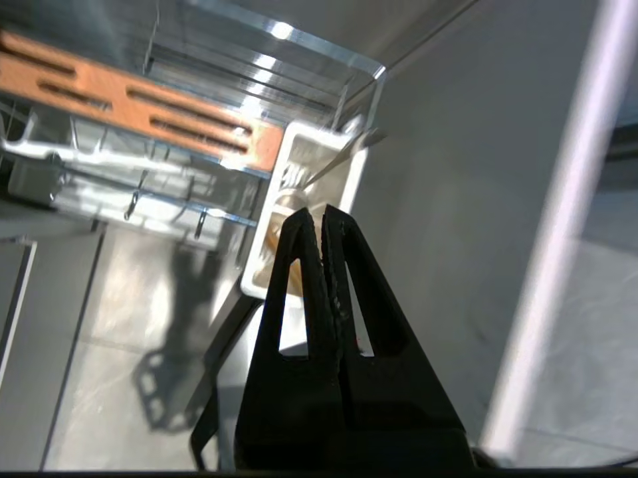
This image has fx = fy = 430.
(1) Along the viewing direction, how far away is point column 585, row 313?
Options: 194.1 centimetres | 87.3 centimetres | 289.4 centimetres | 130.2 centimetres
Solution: 130.2 centimetres
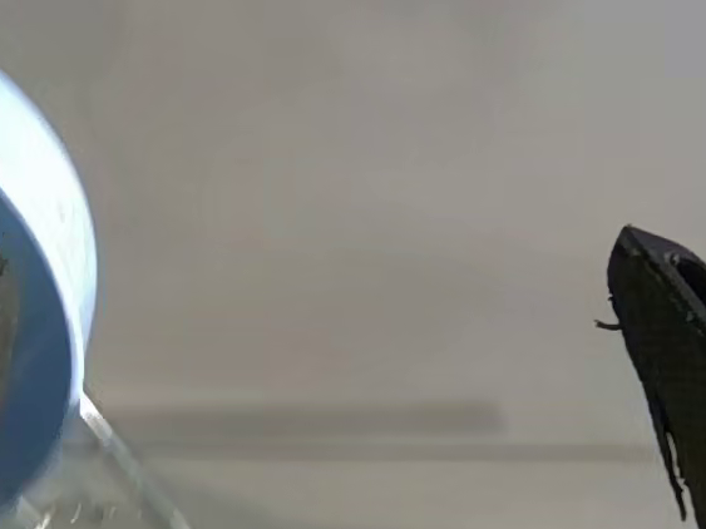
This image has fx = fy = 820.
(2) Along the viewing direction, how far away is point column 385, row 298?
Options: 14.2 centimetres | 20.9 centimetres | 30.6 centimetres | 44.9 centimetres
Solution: 30.6 centimetres
